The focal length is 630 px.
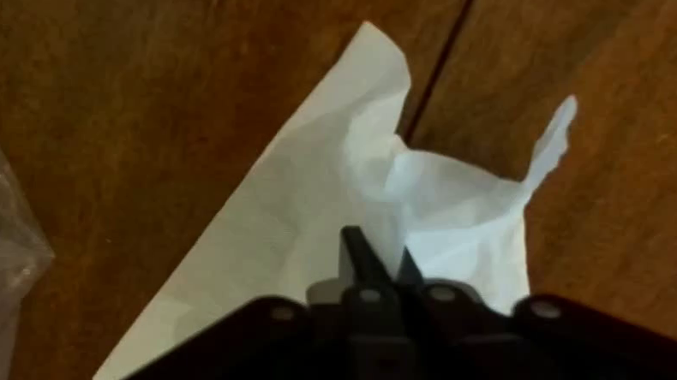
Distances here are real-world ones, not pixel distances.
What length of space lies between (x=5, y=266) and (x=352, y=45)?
0.439 ft

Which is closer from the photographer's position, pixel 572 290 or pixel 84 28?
pixel 84 28

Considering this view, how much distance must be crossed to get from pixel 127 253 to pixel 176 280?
0.065 ft

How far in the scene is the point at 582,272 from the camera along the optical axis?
0.25m

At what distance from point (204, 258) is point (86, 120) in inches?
2.43

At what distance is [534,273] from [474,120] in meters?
0.07

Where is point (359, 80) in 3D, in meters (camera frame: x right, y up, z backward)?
(0.006, 0.035, -0.203)

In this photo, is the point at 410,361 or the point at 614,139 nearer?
the point at 410,361

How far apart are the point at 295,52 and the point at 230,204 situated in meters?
0.06

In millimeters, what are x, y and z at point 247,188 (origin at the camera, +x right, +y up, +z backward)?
(-31, 0, -211)

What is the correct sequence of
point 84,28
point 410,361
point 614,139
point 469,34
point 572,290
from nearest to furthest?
point 410,361 < point 84,28 < point 469,34 < point 614,139 < point 572,290

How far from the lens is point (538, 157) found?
22.7cm

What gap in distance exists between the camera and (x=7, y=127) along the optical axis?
194 millimetres

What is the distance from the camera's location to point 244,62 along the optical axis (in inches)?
7.89

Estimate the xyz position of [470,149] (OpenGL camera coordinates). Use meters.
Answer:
(0.045, 0.014, -0.224)

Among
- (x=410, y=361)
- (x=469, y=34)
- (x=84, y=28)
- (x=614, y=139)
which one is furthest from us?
(x=614, y=139)

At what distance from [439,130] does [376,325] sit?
0.12 metres

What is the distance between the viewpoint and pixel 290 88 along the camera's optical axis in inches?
8.12

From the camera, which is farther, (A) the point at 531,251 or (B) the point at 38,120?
(A) the point at 531,251

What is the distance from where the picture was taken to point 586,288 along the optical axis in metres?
0.25

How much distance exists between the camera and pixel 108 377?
0.23 meters

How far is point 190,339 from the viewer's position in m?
0.11

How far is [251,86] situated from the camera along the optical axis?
0.20m
